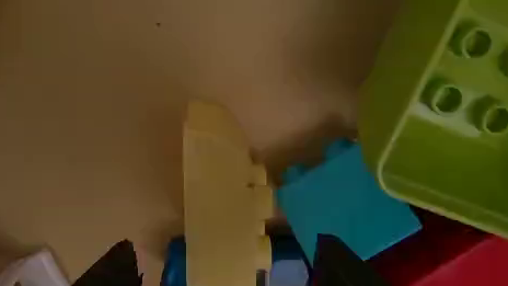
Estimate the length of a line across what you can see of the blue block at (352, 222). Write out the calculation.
True size ≈ 3.0 cm
Opposite edges: (319, 165), (372, 256)
Size in the image = √((372 - 319)² + (256 - 165)²) = 105 px
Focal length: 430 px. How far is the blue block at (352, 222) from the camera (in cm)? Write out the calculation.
Distance = focal length · true size / size in the image = 430 · 3.0 / 105 = 12.3 cm
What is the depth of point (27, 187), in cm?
14.6
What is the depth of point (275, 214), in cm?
14.6
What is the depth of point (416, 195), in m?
0.100
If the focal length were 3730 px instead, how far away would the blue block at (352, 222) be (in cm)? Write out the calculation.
Distance = focal length · true size / size in the image = 3730 · 3.0 / 105 = 106.6 cm
